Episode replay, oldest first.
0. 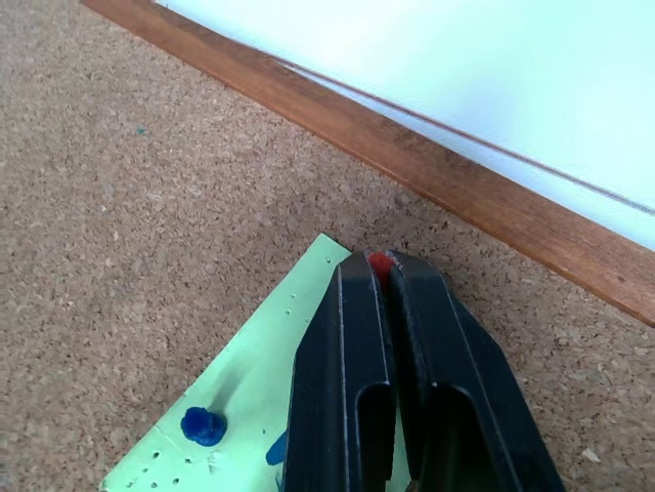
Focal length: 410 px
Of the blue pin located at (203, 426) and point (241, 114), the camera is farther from point (241, 114).
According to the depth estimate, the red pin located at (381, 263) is 9.5 cm from the camera.
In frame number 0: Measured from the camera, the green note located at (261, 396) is 9.4 cm away.
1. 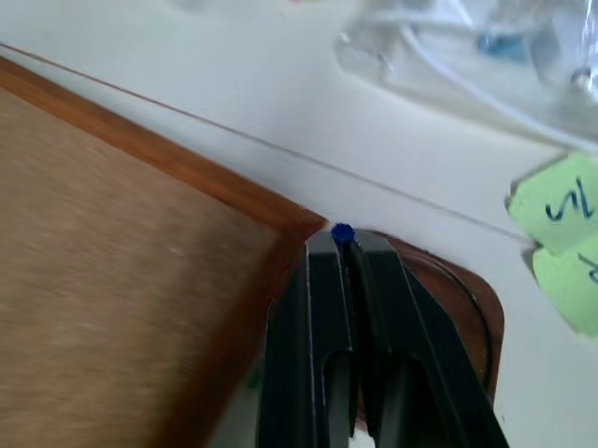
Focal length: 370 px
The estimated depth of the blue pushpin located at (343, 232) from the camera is 8.7 cm.
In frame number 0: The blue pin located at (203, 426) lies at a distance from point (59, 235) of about 7.8 cm.
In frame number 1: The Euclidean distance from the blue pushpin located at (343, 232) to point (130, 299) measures 11.2 cm.
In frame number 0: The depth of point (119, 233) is 12.0 cm.
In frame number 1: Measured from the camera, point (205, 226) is 17.9 cm away.
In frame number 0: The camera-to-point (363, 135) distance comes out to 12.7 cm.
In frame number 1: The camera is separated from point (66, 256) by 16.2 cm.
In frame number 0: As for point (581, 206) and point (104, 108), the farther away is point (104, 108).
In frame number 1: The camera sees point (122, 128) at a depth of 20.0 cm.
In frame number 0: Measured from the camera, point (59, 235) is 12.2 cm away.
